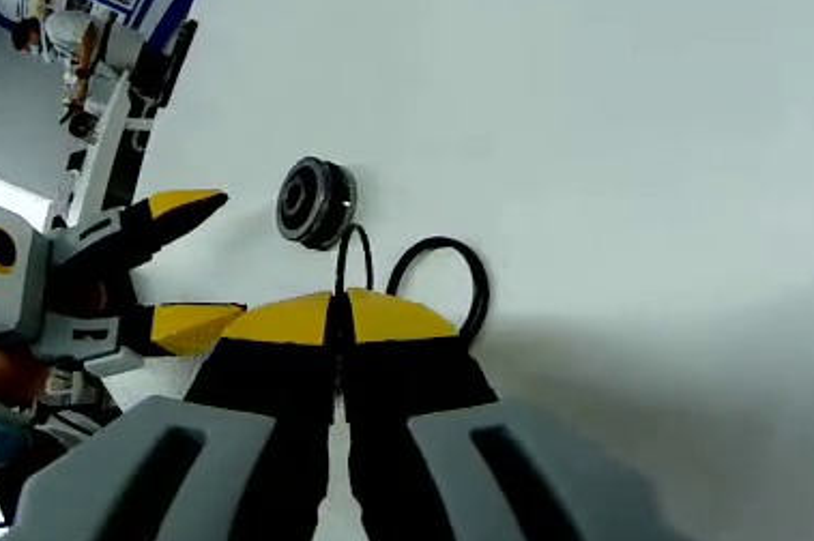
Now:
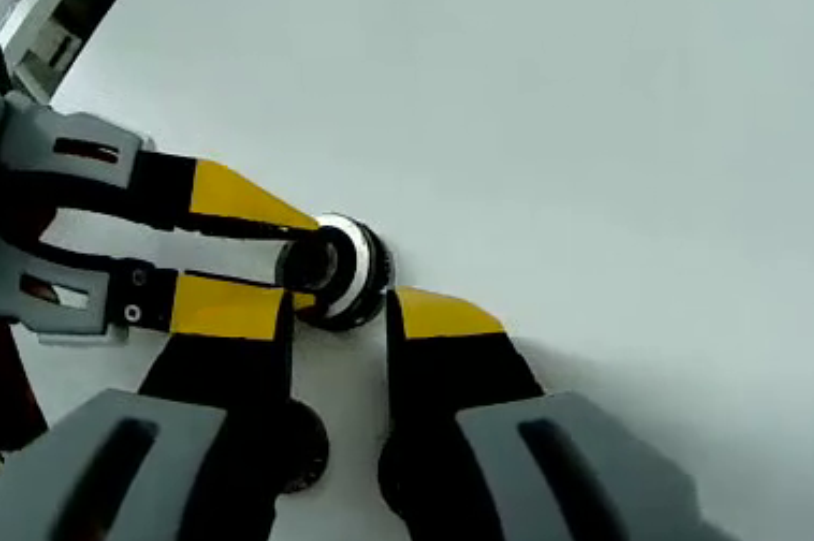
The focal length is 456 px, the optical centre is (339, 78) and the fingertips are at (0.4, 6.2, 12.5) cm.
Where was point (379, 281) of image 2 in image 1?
[337, 187]
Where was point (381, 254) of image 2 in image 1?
[339, 175]
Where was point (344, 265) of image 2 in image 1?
[308, 184]
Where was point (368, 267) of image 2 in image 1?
[322, 177]
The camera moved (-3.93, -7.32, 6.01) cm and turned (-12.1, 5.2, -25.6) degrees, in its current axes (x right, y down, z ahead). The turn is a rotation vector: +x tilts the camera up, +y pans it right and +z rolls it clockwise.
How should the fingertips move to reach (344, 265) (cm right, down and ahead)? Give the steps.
Match in image 1: (308, 184)
Lens distortion: small
Corrected for the turn = (308, 184) rotated by (12.1, -5.2, 25.6) degrees = (247, 57)
Parallax in y = 57 - 265 = -208 px
Pixels from centre = 57 - 78 = -21 px
Depth = (focal length * move down - pixels from centre * move ahead) / parallax = (456 * (-7.32) - (-21) * 6.01) / (-208) = (-3337.92 - (-126.21)) / (-208) = -3211.71 / (-208) = 15.4 cm
Right of the camera ~ 0.2 cm
Down from the camera ~ 6.7 cm
Offset = (right, down, depth) - fingertips = (0.2, 6.7, 15.4) - (0.4, 6.2, 12.5) = (-0.2, 0.5, 2.9) cm
Would closing now pinch that exact spot? no
